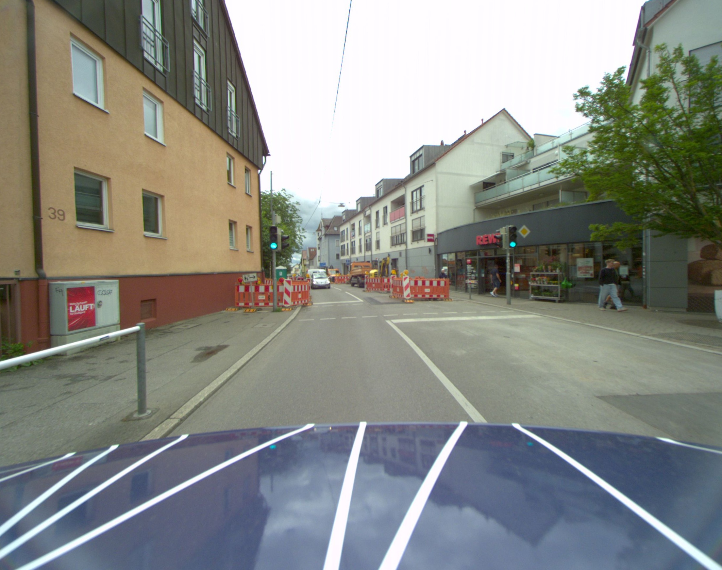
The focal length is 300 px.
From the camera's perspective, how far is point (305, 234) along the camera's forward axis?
23.6m

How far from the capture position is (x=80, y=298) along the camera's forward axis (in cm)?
595

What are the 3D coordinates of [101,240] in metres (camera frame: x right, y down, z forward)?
(-5.86, -1.00, 6.74)

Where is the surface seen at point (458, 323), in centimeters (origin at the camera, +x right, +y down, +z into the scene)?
(305, 119, 935)

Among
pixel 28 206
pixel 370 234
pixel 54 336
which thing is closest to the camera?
pixel 28 206

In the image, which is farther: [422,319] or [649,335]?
[422,319]

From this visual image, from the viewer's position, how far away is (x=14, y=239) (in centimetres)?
526

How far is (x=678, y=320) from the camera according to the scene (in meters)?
9.61

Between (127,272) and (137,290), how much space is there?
0.52m

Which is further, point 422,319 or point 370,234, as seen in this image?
point 370,234

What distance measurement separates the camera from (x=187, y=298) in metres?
9.64

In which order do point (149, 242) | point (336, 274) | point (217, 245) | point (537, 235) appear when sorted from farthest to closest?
point (336, 274) → point (537, 235) → point (217, 245) → point (149, 242)

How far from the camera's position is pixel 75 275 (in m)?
6.20

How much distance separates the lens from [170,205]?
8.88 m

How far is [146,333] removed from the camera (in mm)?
8036

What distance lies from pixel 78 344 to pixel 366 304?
1089 centimetres

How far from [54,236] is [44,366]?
245 cm

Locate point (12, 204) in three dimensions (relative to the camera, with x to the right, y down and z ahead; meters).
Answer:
(-6.08, -1.40, 5.20)

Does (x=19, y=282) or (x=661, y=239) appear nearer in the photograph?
(x=19, y=282)

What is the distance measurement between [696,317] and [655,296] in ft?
4.20

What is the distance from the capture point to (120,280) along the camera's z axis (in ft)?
23.8

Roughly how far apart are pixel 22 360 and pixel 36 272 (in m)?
1.55

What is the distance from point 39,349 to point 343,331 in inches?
239
